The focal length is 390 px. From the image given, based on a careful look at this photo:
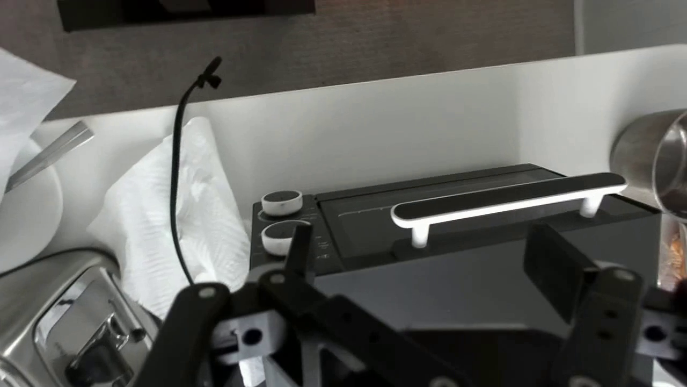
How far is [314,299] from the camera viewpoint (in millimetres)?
101

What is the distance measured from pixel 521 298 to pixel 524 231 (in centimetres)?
5.7

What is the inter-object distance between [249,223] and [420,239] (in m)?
0.231

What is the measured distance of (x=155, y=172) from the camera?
44.1cm

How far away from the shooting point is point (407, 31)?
127.2 centimetres

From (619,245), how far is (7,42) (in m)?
1.422

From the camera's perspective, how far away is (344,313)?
0.303ft

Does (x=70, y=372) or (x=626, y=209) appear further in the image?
(x=626, y=209)

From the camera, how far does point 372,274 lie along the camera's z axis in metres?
0.301

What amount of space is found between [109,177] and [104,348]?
7.60 inches

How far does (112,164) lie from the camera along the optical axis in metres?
0.440

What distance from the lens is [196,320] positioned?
0.317 ft

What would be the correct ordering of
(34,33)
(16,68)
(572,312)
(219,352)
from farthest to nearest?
(34,33)
(16,68)
(572,312)
(219,352)

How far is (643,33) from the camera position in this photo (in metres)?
1.185

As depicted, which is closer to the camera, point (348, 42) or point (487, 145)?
point (487, 145)

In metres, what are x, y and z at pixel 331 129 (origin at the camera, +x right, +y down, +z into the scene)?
(-0.019, -0.083, 0.490)

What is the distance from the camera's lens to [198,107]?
45.1 centimetres

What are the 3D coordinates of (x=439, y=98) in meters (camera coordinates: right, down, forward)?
(0.120, -0.126, 0.508)

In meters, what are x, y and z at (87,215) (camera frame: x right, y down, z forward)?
(-0.291, 0.022, 0.443)

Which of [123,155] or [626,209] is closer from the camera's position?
[626,209]

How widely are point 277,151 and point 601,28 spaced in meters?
1.363

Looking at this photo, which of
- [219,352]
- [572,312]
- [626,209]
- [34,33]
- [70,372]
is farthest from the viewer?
[34,33]

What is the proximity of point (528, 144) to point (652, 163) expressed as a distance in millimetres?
154
